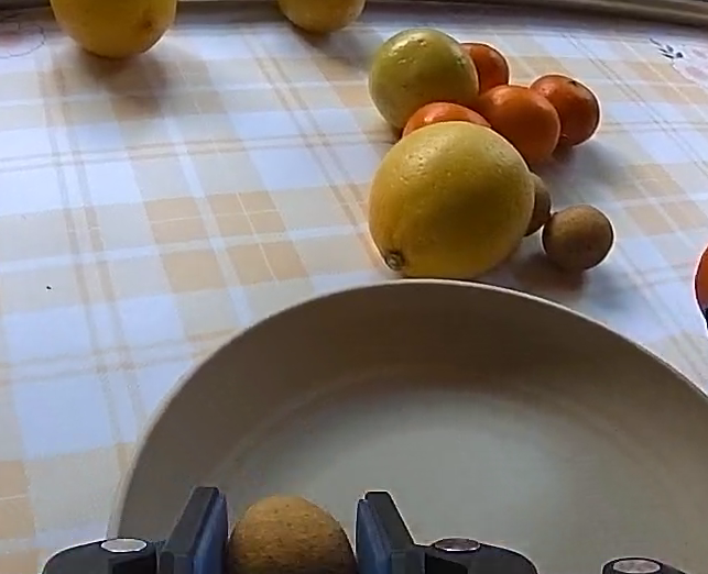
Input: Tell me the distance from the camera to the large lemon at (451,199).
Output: 268 mm
